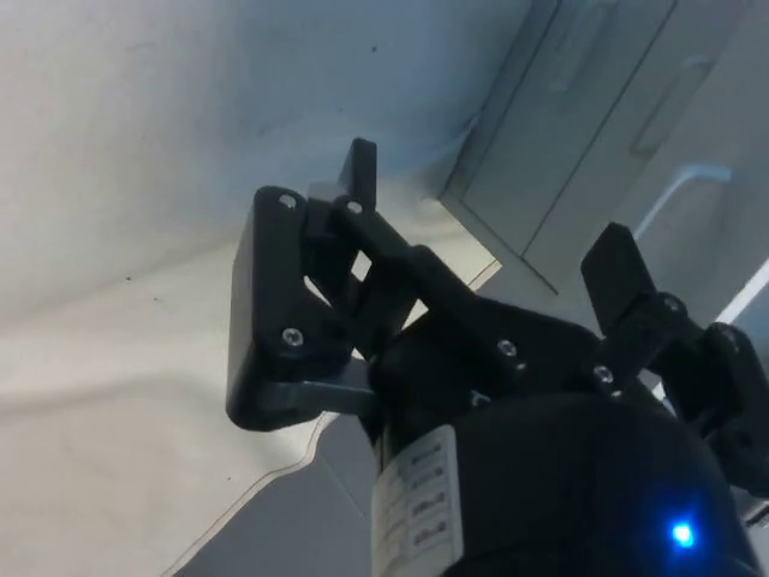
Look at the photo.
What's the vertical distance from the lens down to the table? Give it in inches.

12.9 inches

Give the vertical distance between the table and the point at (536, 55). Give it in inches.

0.9 inches

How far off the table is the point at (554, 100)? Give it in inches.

2.1 inches

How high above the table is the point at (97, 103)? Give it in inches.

0.0 inches

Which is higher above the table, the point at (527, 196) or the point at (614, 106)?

The point at (614, 106)

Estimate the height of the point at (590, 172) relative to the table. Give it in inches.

4.2 inches

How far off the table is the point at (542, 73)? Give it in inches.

1.4 inches

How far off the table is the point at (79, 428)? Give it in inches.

0.0 inches

